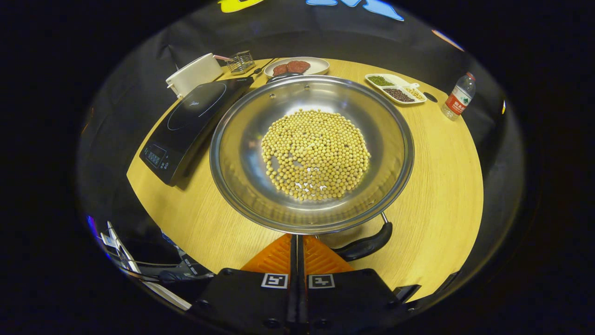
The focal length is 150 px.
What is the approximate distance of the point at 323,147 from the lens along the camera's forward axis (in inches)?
8.38

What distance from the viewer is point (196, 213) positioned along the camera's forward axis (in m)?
0.213

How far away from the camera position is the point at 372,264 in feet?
0.491

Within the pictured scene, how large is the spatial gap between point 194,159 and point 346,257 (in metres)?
0.331

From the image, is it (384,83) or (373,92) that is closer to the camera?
(373,92)

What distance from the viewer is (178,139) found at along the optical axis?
227 millimetres

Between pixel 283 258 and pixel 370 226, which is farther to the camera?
pixel 370 226

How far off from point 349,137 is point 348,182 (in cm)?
8.1

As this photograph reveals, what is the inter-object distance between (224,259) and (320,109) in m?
0.325

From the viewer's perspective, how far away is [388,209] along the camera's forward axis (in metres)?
0.183

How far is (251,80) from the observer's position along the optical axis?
0.305 meters

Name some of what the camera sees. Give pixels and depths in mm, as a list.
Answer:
- induction cooktop [195, 120]: 246 mm

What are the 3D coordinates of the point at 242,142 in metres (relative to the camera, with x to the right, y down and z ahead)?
(-0.082, -0.048, 0.203)

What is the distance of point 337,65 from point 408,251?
2.014 ft

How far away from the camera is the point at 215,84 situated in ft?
1.035

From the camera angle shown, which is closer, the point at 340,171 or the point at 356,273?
the point at 356,273

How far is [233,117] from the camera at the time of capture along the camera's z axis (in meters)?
0.188

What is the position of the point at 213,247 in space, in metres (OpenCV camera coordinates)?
(-0.139, 0.141, 0.185)
